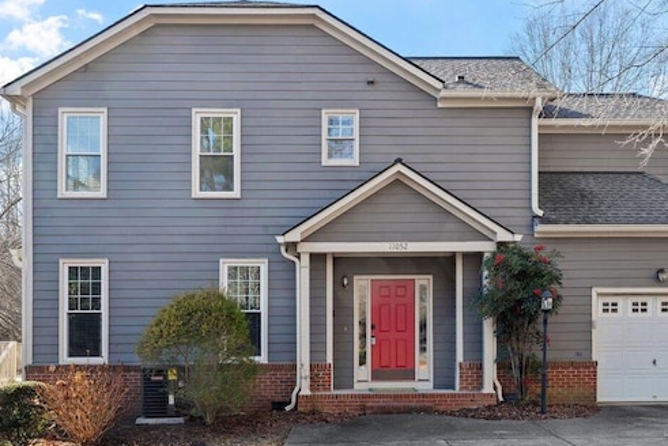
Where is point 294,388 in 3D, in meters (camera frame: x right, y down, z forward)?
(-0.70, 2.95, 10.80)

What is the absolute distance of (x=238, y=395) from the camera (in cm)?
934

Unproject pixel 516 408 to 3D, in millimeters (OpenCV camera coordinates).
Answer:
(3085, 3142, 10084)

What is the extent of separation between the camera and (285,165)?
1122 cm

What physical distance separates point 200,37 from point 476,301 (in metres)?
6.90

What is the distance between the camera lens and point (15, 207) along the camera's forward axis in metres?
20.1

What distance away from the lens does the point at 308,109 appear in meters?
11.3

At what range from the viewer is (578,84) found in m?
23.0

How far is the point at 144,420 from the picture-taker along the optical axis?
32.7ft

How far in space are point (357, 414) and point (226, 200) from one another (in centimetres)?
444

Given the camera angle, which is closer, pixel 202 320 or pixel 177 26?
pixel 202 320

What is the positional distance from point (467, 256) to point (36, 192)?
7.86 metres

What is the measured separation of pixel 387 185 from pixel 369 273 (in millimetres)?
1892

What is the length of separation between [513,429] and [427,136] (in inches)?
211

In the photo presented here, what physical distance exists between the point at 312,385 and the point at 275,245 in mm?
2583

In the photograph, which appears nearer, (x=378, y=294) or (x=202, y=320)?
(x=202, y=320)

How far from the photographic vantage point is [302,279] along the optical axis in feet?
34.1

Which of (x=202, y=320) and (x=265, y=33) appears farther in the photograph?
(x=265, y=33)

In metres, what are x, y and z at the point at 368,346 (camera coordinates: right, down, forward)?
(0.64, 2.31, 11.34)

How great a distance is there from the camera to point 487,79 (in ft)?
39.4

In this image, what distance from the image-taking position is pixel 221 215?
36.6 feet
